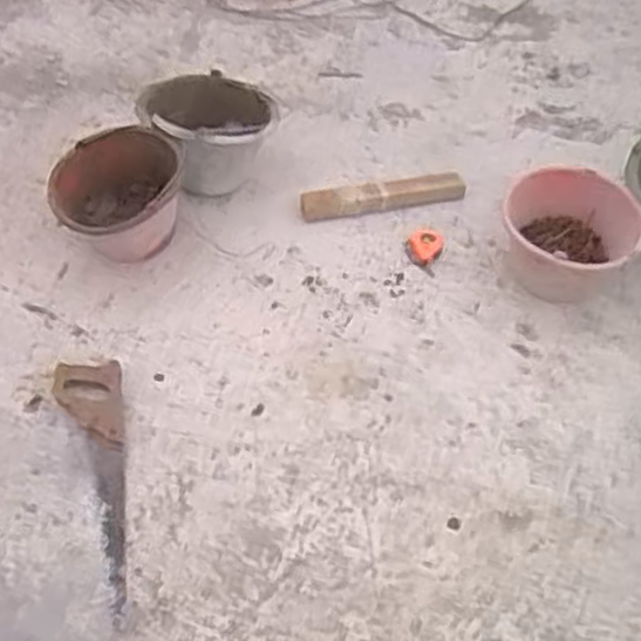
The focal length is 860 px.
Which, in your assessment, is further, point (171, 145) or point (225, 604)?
point (171, 145)

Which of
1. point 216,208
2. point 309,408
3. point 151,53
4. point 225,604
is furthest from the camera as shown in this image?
point 151,53

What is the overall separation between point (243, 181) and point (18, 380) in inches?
21.37

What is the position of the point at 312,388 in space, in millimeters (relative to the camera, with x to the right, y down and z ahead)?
(-14, 116, 1465)

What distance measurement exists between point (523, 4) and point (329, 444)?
1.221 metres

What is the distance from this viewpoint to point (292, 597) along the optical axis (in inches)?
49.85

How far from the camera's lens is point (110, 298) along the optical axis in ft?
5.018

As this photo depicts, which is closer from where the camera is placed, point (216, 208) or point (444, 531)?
point (444, 531)

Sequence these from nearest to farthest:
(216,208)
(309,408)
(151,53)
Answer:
(309,408) → (216,208) → (151,53)

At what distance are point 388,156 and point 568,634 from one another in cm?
95.0

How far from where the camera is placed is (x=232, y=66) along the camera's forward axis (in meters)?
1.856

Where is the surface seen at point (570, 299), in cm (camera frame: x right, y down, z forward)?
(45.3, -3.8, 157.2)

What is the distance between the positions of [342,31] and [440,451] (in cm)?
101.4

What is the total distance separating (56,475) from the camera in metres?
1.356

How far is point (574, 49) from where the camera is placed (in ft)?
6.400

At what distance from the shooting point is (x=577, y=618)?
1.273 m

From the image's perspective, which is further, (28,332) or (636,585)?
(28,332)

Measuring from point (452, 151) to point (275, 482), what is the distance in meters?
0.814

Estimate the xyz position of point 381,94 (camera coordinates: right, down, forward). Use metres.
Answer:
(0.130, -0.484, 1.838)

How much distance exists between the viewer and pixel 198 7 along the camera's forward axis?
1924 mm

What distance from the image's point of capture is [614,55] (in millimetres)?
1949

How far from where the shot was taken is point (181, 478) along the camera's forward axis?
4.477ft

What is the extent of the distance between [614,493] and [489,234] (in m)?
0.530
